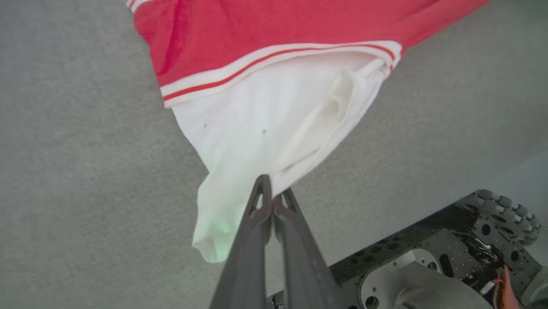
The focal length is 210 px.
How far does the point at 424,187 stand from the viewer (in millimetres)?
178

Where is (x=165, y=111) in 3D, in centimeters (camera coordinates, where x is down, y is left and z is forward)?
(-2.6, 8.1, 15.7)

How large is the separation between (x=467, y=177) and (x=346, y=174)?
4.46 inches

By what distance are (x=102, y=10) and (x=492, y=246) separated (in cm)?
69.7

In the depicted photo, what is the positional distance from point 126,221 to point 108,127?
7.1cm

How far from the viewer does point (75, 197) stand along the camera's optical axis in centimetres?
15.0

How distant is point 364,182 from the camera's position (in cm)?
17.3

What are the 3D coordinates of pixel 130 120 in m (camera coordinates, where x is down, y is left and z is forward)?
(-0.019, 0.107, 0.155)

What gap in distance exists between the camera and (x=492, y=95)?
0.580ft

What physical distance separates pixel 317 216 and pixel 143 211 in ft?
0.442

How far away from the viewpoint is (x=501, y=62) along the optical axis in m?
0.176

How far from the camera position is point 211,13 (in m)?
0.151

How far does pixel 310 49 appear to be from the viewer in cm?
15.7

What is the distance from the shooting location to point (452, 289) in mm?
298

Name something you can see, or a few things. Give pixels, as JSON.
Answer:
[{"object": "white cuff", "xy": [266, 128]}]
